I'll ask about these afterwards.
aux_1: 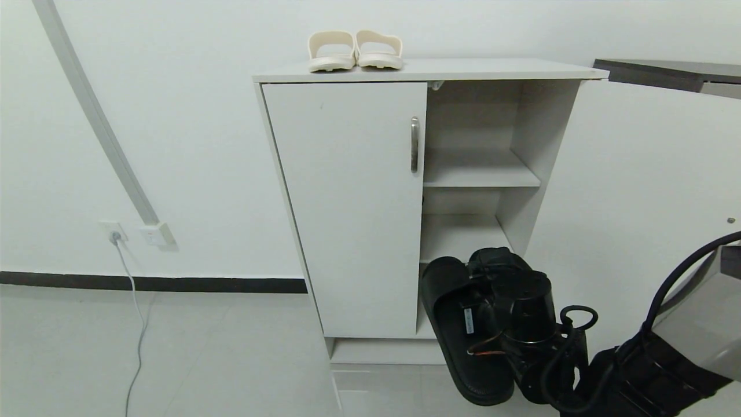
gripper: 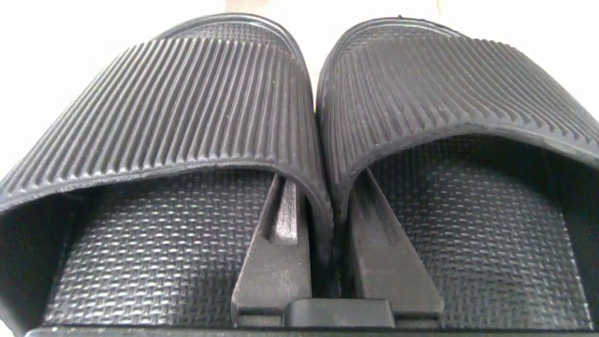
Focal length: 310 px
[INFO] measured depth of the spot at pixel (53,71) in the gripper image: 33 centimetres
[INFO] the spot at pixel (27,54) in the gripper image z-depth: 31 centimetres
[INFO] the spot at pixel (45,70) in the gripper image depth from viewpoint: 33 centimetres
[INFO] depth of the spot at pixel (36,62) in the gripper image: 32 centimetres
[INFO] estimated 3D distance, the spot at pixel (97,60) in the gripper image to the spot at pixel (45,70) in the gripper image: 8 centimetres
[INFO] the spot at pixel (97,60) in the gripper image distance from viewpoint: 31 centimetres
